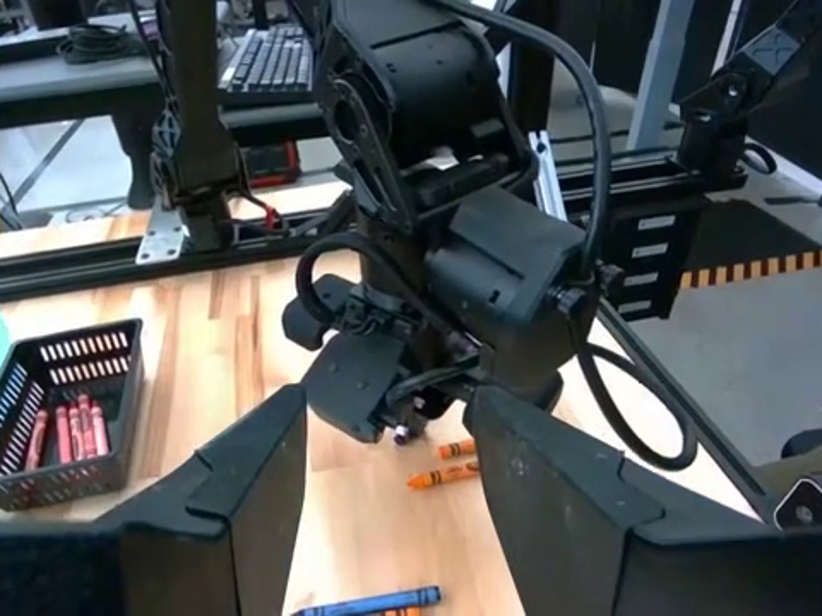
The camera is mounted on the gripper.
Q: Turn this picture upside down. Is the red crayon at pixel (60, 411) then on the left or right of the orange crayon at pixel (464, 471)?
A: right
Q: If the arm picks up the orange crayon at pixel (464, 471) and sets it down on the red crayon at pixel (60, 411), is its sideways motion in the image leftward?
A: yes
